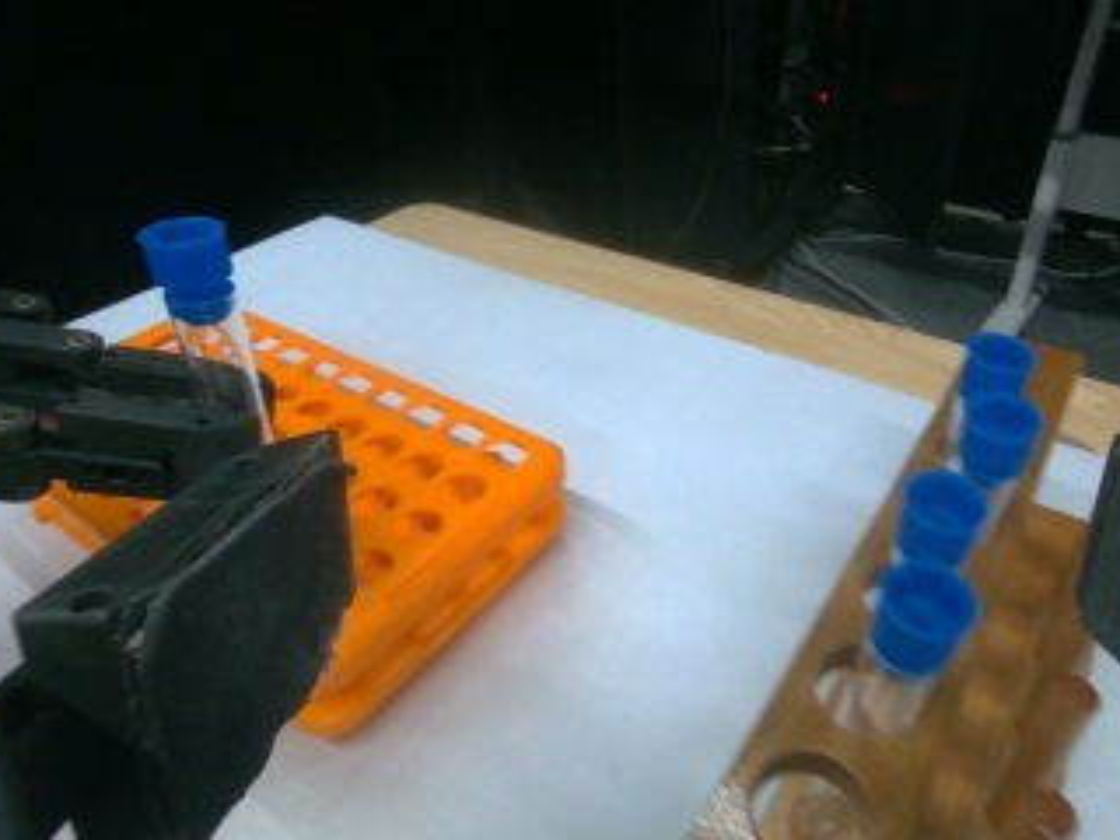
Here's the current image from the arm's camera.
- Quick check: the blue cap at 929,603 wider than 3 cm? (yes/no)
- No
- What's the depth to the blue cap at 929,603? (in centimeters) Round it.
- 14 cm
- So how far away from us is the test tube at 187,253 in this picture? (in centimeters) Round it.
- 15 cm
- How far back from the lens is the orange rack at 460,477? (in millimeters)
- 282 mm
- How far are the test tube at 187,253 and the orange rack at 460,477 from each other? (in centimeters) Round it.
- 14 cm
